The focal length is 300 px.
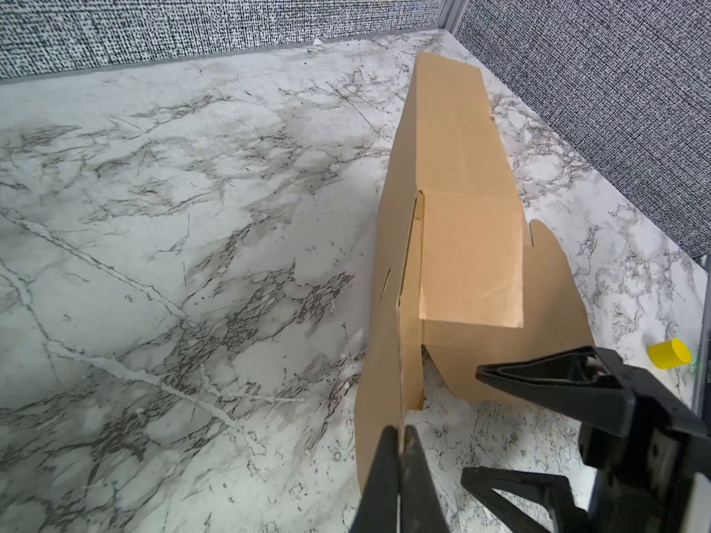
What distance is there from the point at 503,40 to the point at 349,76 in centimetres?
41.7

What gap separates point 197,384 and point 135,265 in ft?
0.34

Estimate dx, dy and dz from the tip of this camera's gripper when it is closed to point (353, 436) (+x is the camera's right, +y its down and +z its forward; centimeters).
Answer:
(-1.2, 7.1, 14.1)

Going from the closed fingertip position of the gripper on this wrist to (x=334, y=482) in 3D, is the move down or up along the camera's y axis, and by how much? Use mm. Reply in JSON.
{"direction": "down", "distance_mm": 93}

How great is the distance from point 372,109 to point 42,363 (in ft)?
1.36

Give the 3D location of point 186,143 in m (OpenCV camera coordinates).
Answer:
(-0.167, -0.116, 0.333)

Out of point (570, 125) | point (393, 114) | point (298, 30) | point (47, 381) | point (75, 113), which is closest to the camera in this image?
point (47, 381)

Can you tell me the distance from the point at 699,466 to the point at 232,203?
0.37m

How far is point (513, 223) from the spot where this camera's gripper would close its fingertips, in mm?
96

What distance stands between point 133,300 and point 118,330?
23 millimetres

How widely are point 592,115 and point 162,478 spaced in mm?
817

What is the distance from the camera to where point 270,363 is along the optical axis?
24.7 centimetres

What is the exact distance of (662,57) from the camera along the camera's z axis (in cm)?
45.4

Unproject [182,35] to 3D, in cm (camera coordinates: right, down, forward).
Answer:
(-20.8, -26.7, 41.0)

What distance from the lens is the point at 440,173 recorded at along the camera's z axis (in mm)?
139

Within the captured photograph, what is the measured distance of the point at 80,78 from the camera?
0.34m

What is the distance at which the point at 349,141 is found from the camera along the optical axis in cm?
39.5

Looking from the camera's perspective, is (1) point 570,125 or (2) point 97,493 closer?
(2) point 97,493

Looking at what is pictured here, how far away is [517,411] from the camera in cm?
26.7

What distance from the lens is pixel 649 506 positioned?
0.12 m

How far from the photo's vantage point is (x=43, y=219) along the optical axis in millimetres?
267

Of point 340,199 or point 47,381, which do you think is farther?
point 340,199

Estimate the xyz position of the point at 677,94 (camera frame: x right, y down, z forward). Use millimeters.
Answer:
(568, -285, 456)

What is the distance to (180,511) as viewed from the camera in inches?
7.74

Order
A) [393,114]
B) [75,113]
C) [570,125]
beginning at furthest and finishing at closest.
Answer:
[570,125]
[393,114]
[75,113]

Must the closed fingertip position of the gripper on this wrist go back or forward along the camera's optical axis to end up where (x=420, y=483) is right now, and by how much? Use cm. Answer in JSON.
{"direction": "back", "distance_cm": 2.5}

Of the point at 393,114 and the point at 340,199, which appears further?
the point at 393,114
